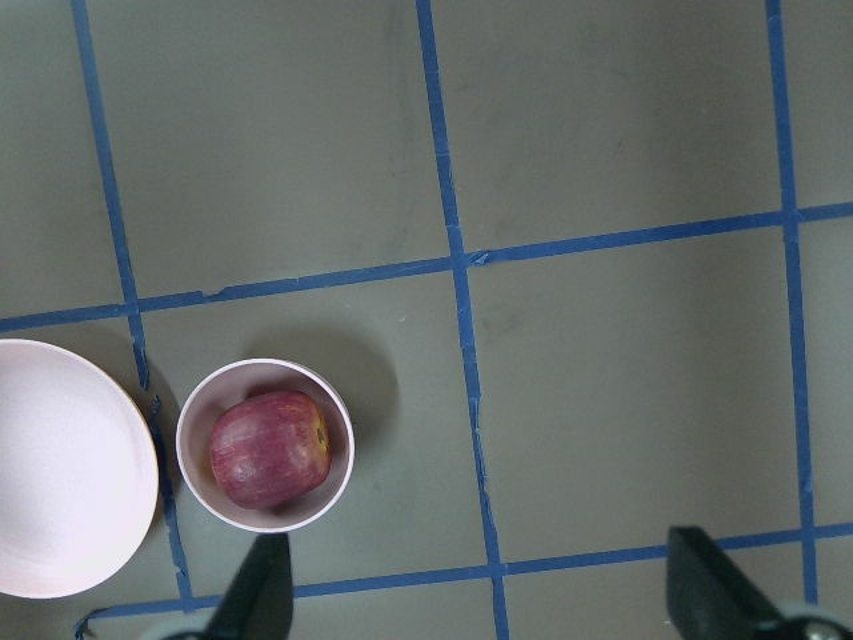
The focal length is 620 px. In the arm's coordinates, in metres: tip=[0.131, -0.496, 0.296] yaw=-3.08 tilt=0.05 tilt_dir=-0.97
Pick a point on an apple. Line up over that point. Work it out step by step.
Apple: at (269, 451)
Going straight down, the gripper lands at: (460, 377)
Gap right in the picture ≈ -0.122 m
Gap up in the picture ≈ -0.035 m
Picture right, in the arm's axes = (cos(yaw), sin(yaw)) = (cos(-3.08), sin(-3.08)) = (-0.998, -0.062)
Picture up, in the arm's axes = (-sin(yaw), cos(yaw)) = (0.062, -0.998)
Move = gap right × picture right + gap up × picture up = -0.122 × (-0.998, -0.062) + (-0.035) × (0.062, -0.998) = (0.120, 0.042) m
Goal = tip + move = (0.131, -0.496) + (0.120, 0.042) = (0.251, -0.454) m
Distance to move = √(0.120² + 0.042²) = 0.127 m
Lined up already (within 0.02 m)? 0.127 ≥ 0.02, so no
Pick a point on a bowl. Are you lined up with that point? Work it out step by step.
Bowl: at (199, 408)
Going straight down, the gripper lands at: (460, 377)
Gap right in the picture ≈ -0.177 m
Gap up in the picture ≈ -0.012 m
Picture right, in the arm's axes = (cos(yaw), sin(yaw)) = (cos(-3.08), sin(-3.08)) = (-0.998, -0.062)
Picture up, in the arm's axes = (-sin(yaw), cos(yaw)) = (0.062, -0.998)
Move = gap right × picture right + gap up × picture up = -0.177 × (-0.998, -0.062) + (-0.012) × (0.062, -0.998) = (0.176, 0.023) m
Goal = tip + move = (0.131, -0.496) + (0.176, 0.023) = (0.307, -0.473) m
Distance to move = √(0.176² + 0.023²) = 0.177 m
Lined up (within 0.02 m)? 0.177 ≥ 0.02, so no
